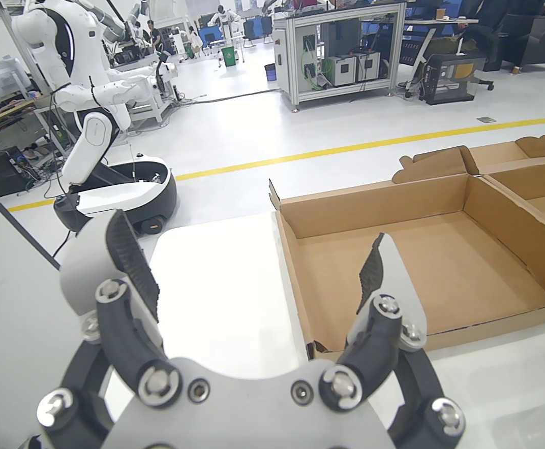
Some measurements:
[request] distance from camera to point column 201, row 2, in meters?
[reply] Estimated at 5.109m.
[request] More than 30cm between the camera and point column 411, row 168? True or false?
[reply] True.
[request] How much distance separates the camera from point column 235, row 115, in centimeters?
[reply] That's 297.8cm.
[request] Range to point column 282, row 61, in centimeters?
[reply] Maybe 272.2cm.
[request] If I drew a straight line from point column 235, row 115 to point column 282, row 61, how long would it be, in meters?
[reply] Roughly 0.799m in a straight line.
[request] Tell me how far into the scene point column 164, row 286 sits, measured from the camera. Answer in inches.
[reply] The depth is 15.0in.
